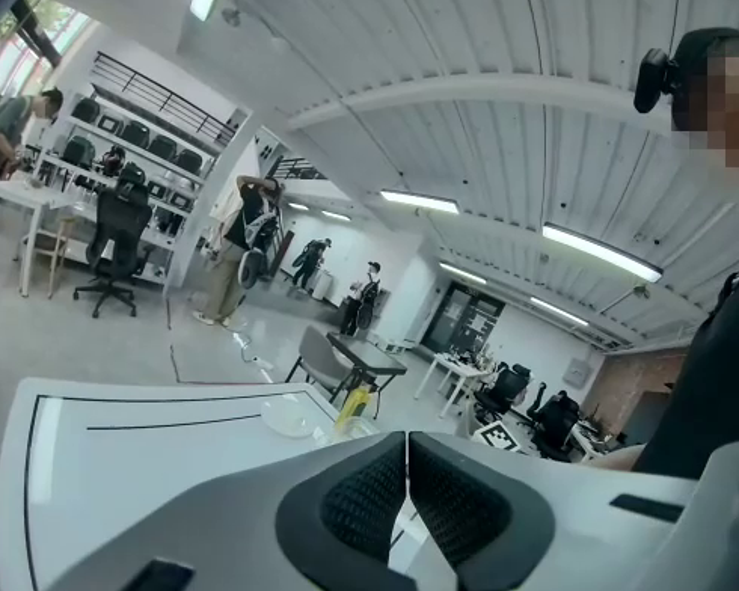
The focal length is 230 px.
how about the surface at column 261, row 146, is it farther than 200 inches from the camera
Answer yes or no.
Yes.
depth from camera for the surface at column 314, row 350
It's 163.8 centimetres away.
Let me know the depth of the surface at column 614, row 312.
Depth: 296.8 centimetres.
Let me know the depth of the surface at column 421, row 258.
I'd estimate 520.1 centimetres.
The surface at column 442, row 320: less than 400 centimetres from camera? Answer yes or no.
No.
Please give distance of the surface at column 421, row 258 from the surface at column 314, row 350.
Close to 410.9 centimetres.
